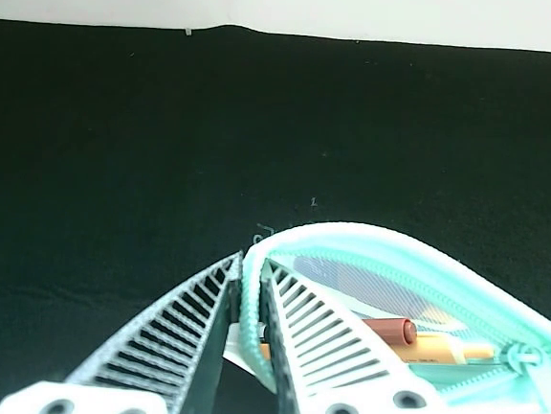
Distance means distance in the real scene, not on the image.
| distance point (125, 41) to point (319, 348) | 0.35 m. |
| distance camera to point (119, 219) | 0.31 m. |
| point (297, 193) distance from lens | 0.31 m. |
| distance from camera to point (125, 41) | 0.37 m. |
